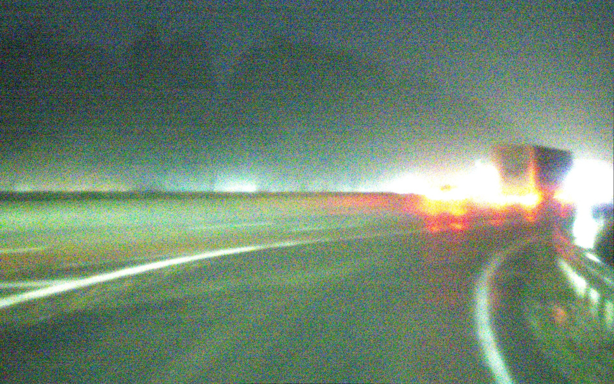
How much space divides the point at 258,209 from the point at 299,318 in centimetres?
3964

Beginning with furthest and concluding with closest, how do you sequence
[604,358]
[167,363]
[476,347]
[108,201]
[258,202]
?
[258,202], [108,201], [476,347], [604,358], [167,363]

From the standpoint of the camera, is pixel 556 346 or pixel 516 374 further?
pixel 556 346

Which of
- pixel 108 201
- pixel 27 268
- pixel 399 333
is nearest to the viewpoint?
pixel 399 333

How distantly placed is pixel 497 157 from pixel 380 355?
191 ft

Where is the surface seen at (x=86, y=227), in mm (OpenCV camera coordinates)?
(-7699, 1367, 38682)

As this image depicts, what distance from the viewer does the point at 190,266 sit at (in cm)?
1878

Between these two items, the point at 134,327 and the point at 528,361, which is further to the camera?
the point at 134,327

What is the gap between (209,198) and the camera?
47.1m

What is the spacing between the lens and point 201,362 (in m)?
8.84

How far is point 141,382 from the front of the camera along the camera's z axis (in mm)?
7837

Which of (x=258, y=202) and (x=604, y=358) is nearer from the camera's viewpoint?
(x=604, y=358)

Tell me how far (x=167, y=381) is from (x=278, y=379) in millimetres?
838

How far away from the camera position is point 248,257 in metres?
22.0

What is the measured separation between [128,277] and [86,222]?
23.0 meters

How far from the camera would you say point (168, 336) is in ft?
32.8

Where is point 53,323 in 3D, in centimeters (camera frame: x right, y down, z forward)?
(-247, 132, 1077)

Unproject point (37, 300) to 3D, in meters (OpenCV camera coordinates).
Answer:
(-3.17, 1.32, 12.99)

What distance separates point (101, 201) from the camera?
39949 millimetres

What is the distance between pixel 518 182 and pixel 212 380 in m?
59.7

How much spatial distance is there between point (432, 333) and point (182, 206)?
34.5 metres

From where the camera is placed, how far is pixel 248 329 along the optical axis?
10772 mm

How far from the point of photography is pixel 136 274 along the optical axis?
55.0 feet
